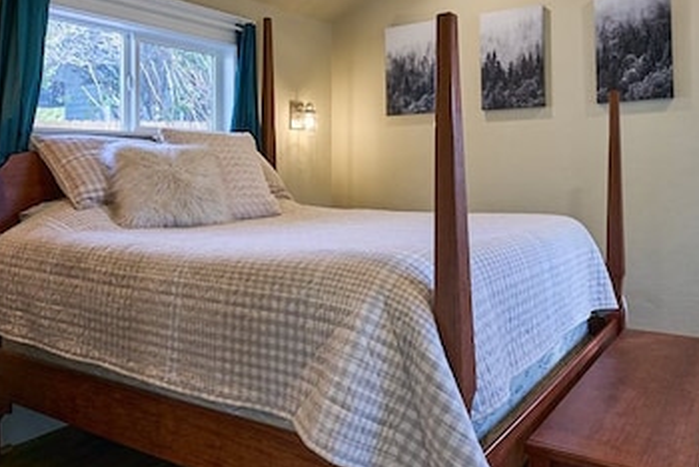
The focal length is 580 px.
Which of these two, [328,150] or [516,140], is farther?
[328,150]

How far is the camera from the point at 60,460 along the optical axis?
2780 mm

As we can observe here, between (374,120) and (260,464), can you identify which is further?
(374,120)

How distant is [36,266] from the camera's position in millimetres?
2318

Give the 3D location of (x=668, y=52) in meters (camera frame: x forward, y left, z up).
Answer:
(2.94, -1.77, 1.00)

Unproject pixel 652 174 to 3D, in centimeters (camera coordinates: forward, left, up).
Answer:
(309, -171, 33)

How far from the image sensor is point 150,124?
11.0ft

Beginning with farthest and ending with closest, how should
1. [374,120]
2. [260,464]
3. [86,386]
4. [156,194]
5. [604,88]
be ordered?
1. [374,120]
2. [604,88]
3. [156,194]
4. [86,386]
5. [260,464]

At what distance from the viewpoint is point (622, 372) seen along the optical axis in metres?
2.05

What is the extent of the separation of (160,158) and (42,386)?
100cm

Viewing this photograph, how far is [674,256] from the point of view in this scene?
3.07 m

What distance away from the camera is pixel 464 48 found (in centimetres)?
370

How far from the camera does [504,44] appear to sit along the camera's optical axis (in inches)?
138

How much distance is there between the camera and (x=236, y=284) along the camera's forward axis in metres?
1.67

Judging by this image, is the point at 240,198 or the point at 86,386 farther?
the point at 240,198

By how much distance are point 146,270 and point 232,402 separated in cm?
51

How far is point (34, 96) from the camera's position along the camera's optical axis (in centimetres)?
275

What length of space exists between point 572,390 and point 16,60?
2608 millimetres

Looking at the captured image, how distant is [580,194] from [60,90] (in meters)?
2.84

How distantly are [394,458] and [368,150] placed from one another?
3.11 m

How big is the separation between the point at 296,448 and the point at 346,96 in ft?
10.4

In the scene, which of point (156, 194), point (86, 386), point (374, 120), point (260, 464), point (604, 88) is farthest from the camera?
point (374, 120)

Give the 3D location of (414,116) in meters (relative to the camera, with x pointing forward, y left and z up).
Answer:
(4.02, -0.47, 0.83)
